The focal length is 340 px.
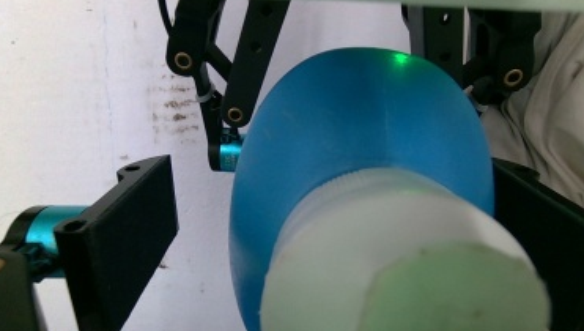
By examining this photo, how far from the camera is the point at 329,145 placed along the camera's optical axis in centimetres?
6.5

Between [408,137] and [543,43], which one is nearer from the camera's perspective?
[408,137]

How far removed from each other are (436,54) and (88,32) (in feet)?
0.929

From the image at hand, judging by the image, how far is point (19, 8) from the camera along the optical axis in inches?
11.05

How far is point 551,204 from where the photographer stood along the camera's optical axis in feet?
0.235

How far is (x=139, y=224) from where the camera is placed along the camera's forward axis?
0.084m

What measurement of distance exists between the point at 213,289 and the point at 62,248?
26.8 centimetres

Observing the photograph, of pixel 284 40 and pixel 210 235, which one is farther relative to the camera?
pixel 210 235

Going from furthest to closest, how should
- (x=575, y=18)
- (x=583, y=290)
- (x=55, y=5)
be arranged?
(x=575, y=18) → (x=55, y=5) → (x=583, y=290)

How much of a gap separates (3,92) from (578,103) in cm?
55.1

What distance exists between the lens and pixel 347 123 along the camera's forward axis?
67 millimetres

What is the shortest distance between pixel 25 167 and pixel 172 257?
0.498 ft

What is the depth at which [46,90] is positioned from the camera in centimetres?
29.0

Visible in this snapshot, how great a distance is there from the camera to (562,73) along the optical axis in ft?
1.226

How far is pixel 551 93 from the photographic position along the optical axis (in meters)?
0.384

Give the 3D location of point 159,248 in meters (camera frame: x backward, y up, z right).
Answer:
(-0.097, -0.024, -0.038)

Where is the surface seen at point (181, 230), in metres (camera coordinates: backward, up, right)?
(-0.306, -0.059, -0.099)

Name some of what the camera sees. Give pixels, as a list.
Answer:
- white screw cap (402, 282)
